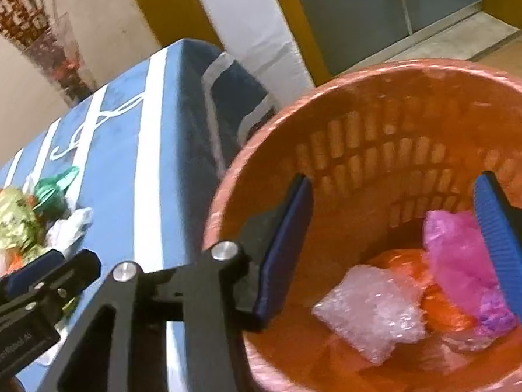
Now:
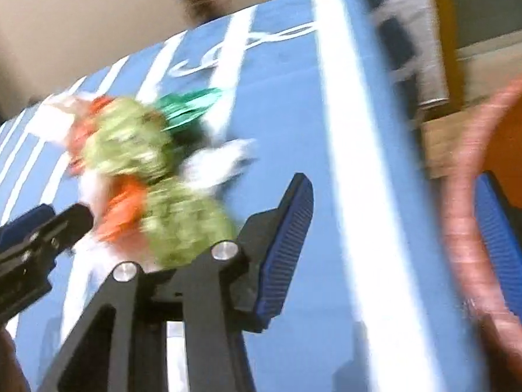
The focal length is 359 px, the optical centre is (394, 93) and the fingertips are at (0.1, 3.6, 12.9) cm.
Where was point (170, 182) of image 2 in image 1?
[35, 249]
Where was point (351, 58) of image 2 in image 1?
[158, 124]
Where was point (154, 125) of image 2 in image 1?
[24, 207]
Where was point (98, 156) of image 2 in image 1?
out of view
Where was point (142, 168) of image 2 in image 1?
[18, 242]
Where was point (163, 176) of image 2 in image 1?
[29, 246]
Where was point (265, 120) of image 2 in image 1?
[100, 189]
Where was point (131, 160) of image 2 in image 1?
[13, 237]
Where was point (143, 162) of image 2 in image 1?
[18, 237]
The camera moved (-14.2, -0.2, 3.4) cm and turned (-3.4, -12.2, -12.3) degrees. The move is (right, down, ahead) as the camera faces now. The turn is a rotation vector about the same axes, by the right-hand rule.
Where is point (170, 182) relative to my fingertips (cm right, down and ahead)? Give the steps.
Match in image 1: (35, 249)
Lens distortion: too large to triangulate
Depth by eye ≈ 20.7 cm
Right of the camera ≈ -15.4 cm
Down from the camera ≈ 6.1 cm
From the fingertips = (right, down, depth) − fingertips = (-15.4, 6.1, 20.7) − (0.1, 3.6, 12.9) = (-15.5, 2.5, 7.8) cm
Would the fingertips close on that exact spot? no
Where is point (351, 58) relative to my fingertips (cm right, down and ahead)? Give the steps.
Match in image 1: (158, 124)
Lens distortion: too large to triangulate
Depth by eye ≈ 34.8 cm
Right of the camera = (x − centre x) × depth ÷ focal length = (351 − 394) × 34.8 ÷ 359 = -4.2 cm
Down from the camera = (y − centre y) × depth ÷ focal length = (58 − 93) × 34.8 ÷ 359 = -3.4 cm
From the fingertips = (right, down, depth) − fingertips = (-4.2, -3.4, 34.8) − (0.1, 3.6, 12.9) = (-4.3, -7.0, 21.9) cm
Would the fingertips close on that exact spot? no
